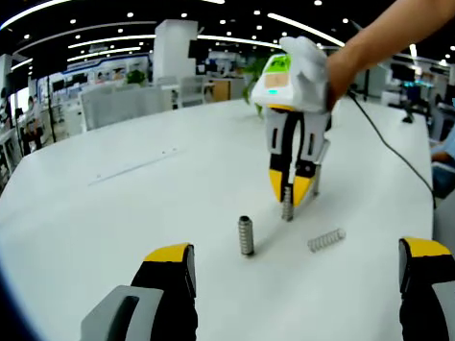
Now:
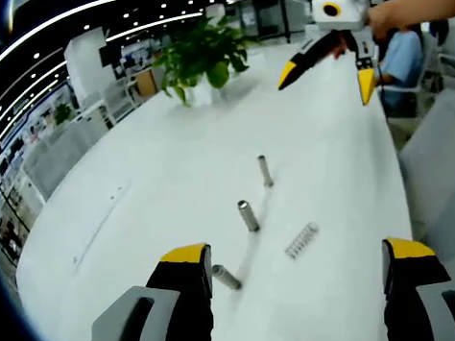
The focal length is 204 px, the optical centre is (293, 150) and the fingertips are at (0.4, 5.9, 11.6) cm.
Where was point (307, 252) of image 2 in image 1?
[329, 251]
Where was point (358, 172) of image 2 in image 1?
[395, 208]
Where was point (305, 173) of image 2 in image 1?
[349, 194]
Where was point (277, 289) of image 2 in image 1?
[293, 277]
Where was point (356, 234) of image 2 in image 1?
[380, 249]
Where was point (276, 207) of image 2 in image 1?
[315, 209]
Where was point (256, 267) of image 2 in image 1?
[277, 249]
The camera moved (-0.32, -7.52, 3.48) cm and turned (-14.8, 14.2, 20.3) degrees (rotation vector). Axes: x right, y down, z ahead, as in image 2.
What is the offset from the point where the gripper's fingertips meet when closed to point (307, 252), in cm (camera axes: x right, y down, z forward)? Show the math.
In image 1: (329, 251)
Lens distortion: significant, but it mostly cancels in the depth
With the camera's turn undone = (329, 251) rotated by (14.8, -14.2, -20.3) degrees = (299, 183)
Shift in y = 183 - 252 = -69 px
Pixels from centre = 183 - 150 = 33 px
Depth = (focal length * move down - pixels from centre * move ahead) / shift = (204 * (-7.52) - 33 * 3.48) / (-69) = (-1534.08 - 114.84) / (-69) = -1648.92 / (-69) = 23.9 cm
Right of the camera: about 1.8 cm
Down from the camera: about 13.2 cm
Offset = (right, down, depth) - fingertips = (1.8, 13.2, 23.9) - (0.4, 5.9, 11.6) = (1.4, 7.3, 12.3) cm
Would the fingertips close on that exact spot? no
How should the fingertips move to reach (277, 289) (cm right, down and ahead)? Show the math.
In image 1: (293, 277)
Lens distortion: too large to triangulate
Depth: about 19.4 cm
Right of the camera: about -1.8 cm
Down from the camera: about 16.0 cm
Offset = (right, down, depth) - fingertips = (-1.8, 16.0, 19.4) - (0.4, 5.9, 11.6) = (-2.2, 10.1, 7.8) cm
Would the fingertips close on that exact spot? no
